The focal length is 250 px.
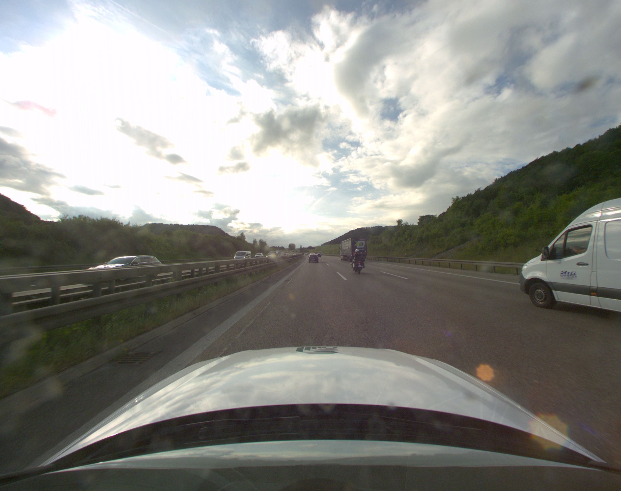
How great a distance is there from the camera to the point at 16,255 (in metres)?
22.1

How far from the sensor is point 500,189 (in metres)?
37.8

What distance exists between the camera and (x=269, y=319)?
19.3 feet

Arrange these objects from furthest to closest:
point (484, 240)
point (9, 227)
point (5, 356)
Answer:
point (484, 240) → point (9, 227) → point (5, 356)

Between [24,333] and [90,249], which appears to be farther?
[90,249]

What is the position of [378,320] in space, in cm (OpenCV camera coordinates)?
(150, 164, 550)

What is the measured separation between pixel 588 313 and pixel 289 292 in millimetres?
8262

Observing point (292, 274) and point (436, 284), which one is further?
point (292, 274)

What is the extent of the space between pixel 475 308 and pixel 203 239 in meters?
63.6

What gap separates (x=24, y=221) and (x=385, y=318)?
3776 cm

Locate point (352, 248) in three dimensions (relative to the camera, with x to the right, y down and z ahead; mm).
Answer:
(6787, 512, 40081)

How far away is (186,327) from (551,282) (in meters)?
8.80

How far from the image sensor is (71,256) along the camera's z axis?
2494cm

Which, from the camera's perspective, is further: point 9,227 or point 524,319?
point 9,227

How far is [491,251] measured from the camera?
2490 centimetres

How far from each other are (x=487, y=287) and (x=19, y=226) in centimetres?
3612

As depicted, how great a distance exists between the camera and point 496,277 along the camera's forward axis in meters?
13.4

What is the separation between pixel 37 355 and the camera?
311 centimetres

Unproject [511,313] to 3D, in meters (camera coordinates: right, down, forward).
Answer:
(4.84, 1.61, 5.95)

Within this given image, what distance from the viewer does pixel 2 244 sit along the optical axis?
19.0 meters

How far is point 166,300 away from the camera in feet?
22.1

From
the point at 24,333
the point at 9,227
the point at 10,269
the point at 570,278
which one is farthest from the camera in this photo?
the point at 9,227

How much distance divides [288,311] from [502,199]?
43960 mm
